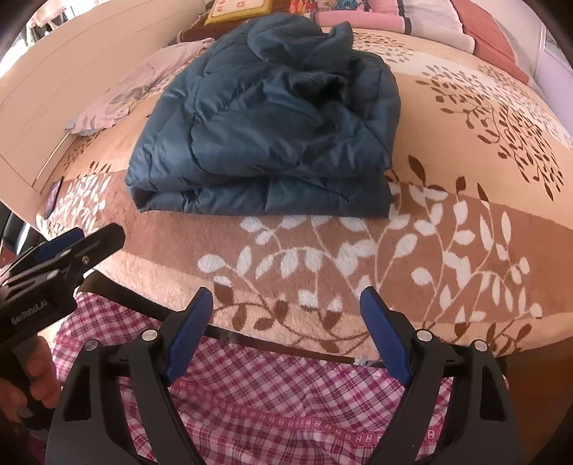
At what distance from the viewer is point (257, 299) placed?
183 millimetres

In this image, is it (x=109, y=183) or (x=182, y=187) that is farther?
(x=109, y=183)

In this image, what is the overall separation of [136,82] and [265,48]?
85.2cm

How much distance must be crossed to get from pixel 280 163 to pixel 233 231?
0.10 meters

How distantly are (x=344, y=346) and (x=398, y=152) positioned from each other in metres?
0.20

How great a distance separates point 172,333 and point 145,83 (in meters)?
0.93

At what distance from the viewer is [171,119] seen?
0.15m

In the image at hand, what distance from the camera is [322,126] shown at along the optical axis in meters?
0.12

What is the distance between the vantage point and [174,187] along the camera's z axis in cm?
16.1

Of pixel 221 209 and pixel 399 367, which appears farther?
pixel 221 209

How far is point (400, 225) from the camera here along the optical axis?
6.84 inches

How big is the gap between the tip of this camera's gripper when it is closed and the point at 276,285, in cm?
5.5

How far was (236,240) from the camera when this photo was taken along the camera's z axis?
208mm

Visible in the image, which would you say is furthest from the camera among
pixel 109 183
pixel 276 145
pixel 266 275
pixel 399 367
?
pixel 109 183

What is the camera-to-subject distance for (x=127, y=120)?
0.49m

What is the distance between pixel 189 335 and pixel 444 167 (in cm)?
26.6

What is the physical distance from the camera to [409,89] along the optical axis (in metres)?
0.27

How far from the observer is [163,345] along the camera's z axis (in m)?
0.07

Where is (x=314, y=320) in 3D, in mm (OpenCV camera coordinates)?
(24, 68, 166)

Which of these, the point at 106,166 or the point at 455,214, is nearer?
the point at 455,214

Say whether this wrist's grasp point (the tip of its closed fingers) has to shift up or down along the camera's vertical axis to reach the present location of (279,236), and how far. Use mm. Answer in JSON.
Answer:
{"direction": "up", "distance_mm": 35}

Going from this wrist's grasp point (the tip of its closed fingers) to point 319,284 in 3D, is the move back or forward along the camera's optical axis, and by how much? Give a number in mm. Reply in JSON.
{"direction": "forward", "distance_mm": 45}

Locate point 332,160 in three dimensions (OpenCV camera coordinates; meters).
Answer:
(0.029, -0.044, 0.126)

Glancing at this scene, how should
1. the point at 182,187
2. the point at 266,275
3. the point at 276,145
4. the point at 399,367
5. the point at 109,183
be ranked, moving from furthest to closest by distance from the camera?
the point at 109,183, the point at 266,275, the point at 182,187, the point at 276,145, the point at 399,367

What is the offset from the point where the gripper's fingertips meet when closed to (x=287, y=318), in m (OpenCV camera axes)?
(0.001, 0.031, 0.042)

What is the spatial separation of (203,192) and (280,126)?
0.09 m

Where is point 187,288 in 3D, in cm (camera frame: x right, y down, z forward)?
(-9.5, 5.3, 20.0)
